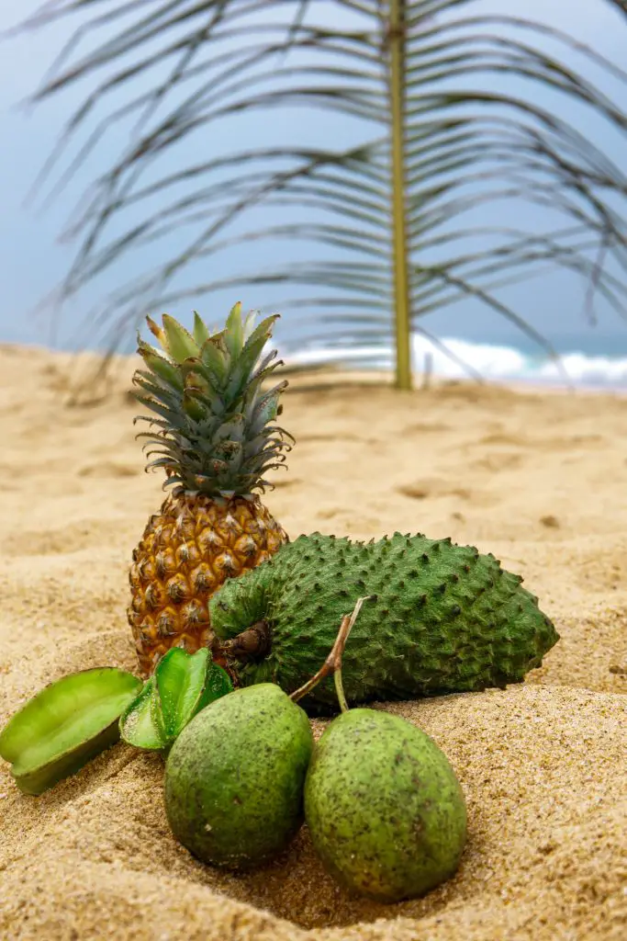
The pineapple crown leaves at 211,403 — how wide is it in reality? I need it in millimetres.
Around 92 mm

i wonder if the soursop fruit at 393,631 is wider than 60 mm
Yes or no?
Yes

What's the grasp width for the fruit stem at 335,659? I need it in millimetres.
Around 7 mm

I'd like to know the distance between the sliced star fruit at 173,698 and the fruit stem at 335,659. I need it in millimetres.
Around 123 mm

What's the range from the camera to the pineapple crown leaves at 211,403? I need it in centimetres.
Around 77.8 cm

